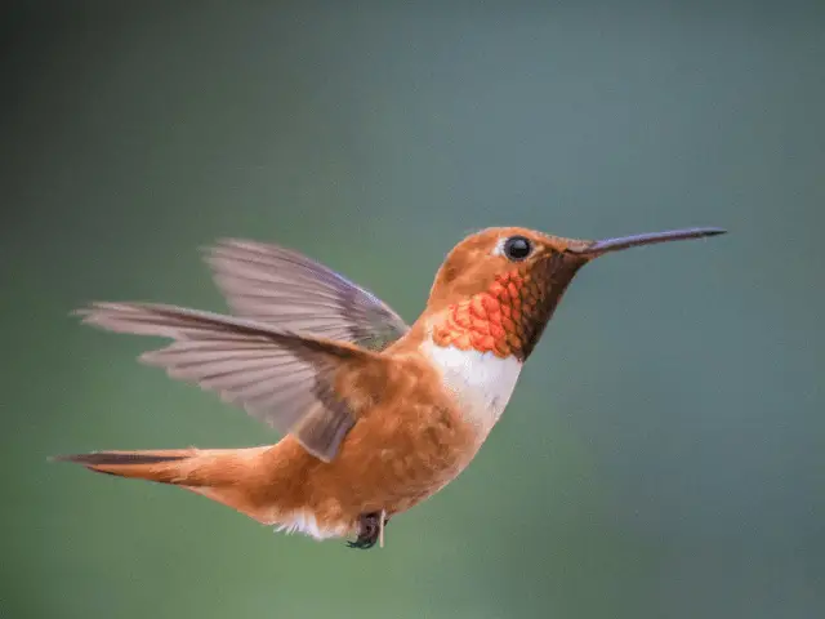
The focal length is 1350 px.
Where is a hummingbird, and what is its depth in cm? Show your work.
Location: (353, 377)
Edge pixels: (59, 459), (719, 232)
Apparent size = √((719 − 59)² + (459 − 232)²) = 698 px
Actual size ≈ 8.2 cm
Depth = focal length × actual size / apparent size = 1350 × 8.2 / 698 = 15.9 cm
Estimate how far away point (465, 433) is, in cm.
15.8
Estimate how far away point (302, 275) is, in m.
0.18
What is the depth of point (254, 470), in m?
0.17
